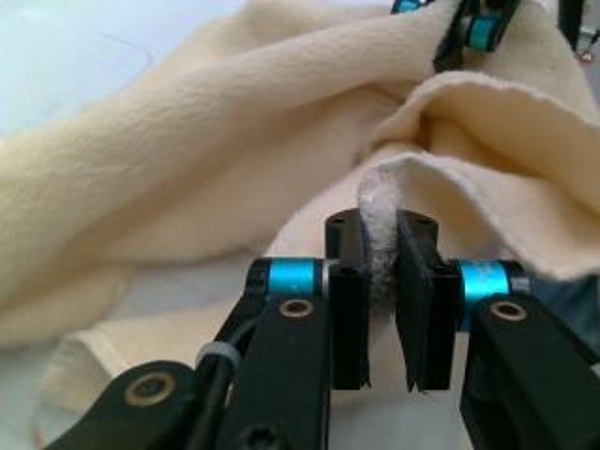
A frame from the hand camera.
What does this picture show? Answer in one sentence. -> A black gripper with blue metallic parts has its jaws around the edge of a cream-coloured towel, with part of another gripper visible at the top right.
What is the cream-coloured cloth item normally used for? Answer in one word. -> Drying
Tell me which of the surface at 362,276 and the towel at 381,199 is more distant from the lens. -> The towel at 381,199, it's more distant.
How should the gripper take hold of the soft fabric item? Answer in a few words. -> Pinch its edge between the jaws.
